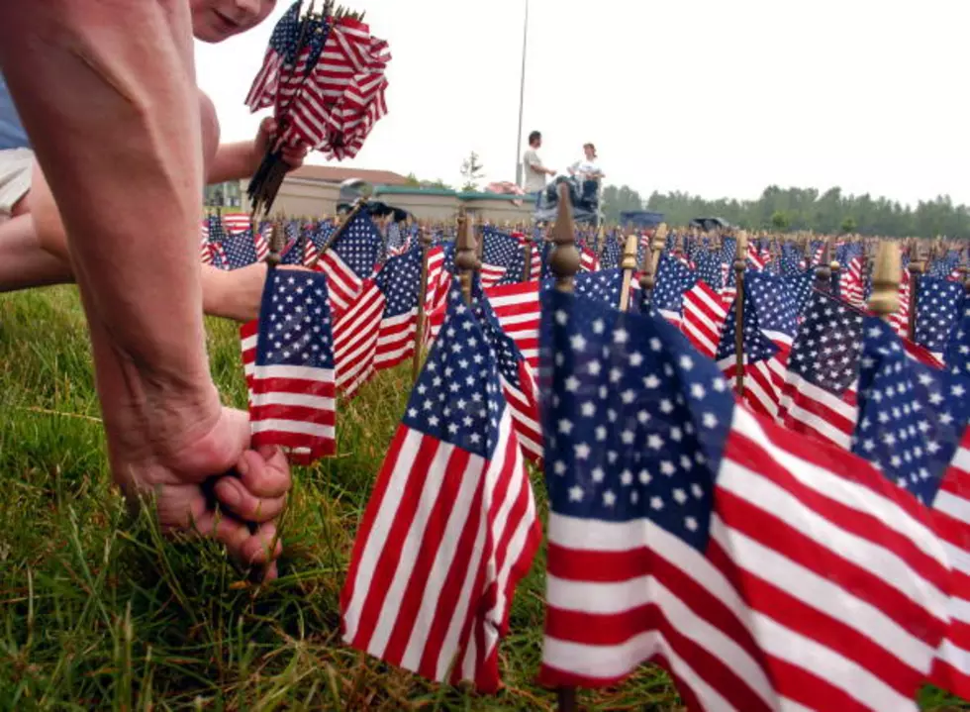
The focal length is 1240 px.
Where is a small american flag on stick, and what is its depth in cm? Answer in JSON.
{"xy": [293, 366], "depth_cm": 122.3}
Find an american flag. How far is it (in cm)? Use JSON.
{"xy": [444, 521], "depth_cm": 100.5}
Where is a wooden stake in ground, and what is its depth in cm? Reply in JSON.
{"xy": [738, 311], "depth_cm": 147.7}
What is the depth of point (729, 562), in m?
0.845
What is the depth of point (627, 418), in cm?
87.6
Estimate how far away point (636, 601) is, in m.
0.885
